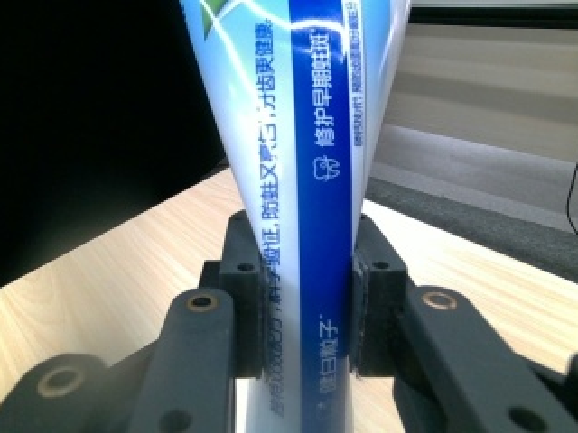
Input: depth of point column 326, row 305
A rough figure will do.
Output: 9 cm
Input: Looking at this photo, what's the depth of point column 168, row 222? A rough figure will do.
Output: 49 cm
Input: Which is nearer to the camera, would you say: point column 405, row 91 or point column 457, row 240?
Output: Point column 457, row 240
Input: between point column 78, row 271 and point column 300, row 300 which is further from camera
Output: Point column 78, row 271
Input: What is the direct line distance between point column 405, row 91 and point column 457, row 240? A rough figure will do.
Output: 118 cm
